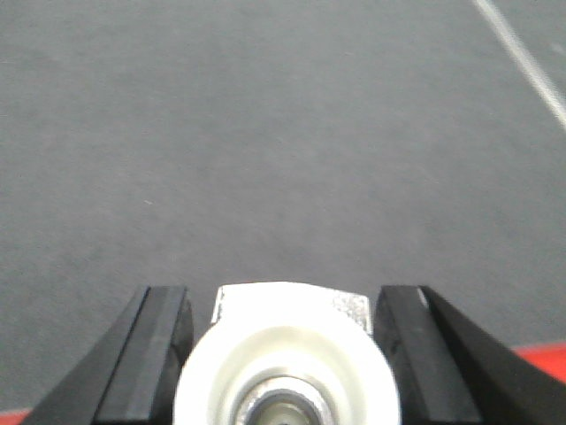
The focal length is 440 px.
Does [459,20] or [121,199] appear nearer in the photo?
[121,199]

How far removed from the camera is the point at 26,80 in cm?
60.2

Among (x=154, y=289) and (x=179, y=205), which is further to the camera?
(x=179, y=205)

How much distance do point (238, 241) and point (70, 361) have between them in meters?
0.181

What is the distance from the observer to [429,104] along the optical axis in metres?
0.603

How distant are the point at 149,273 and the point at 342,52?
43.3 centimetres

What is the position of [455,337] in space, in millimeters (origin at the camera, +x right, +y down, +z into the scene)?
(33, 27, 85)

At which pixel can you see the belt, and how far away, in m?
[265,115], 0.572 m

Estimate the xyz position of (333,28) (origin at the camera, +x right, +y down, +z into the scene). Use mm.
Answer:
(80, -265, 687)

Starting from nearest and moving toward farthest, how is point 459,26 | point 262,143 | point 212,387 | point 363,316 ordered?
point 212,387 < point 363,316 < point 262,143 < point 459,26

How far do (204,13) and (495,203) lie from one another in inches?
20.24

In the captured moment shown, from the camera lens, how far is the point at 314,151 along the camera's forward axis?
1.737 feet

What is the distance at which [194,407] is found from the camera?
0.080 meters

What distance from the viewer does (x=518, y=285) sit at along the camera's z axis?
42.9cm

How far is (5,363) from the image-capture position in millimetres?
390

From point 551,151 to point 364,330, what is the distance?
54.6 cm

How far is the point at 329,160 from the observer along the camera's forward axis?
20.52 inches

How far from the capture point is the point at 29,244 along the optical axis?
450 millimetres
